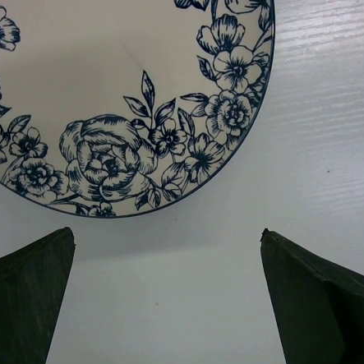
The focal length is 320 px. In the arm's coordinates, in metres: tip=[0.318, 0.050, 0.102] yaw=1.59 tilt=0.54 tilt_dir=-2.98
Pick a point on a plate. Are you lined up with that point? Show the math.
Plate: pixel (105, 99)
Spot straight below the gripper: (180, 188)
Gap right in the picture ≈ -0.050 m
Gap up in the picture ≈ 0.058 m
Picture right, in the arm's axes = (cos(yaw), sin(yaw)) = (cos(1.59), sin(1.59)) = (-0.019, 1.000)
Picture up, in the arm's axes = (-sin(yaw), cos(yaw)) = (-1.000, -0.019)
Move = gap right × picture right + gap up × picture up = -0.050 × (-0.019, 1.000) + 0.058 × (-1.000, -0.019) = (-0.057, -0.051) m
New position = tip + move = (0.318, 0.050) + (-0.057, -0.051) = (0.261, -0.001) m
Distance to move = √((-0.057)² + (-0.051)²) = 0.076 m
Lined up (within 0.02 m)? 0.076 ≥ 0.02, so no
